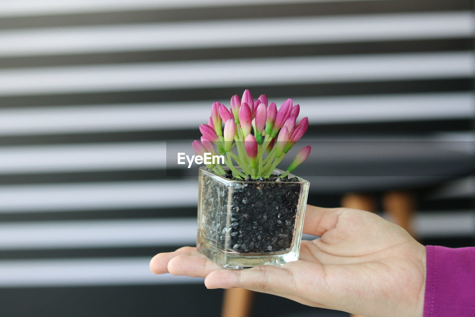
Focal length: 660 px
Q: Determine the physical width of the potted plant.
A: 7cm
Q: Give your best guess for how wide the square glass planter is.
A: 6cm
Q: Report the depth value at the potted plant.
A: 43cm
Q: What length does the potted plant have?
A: 12cm
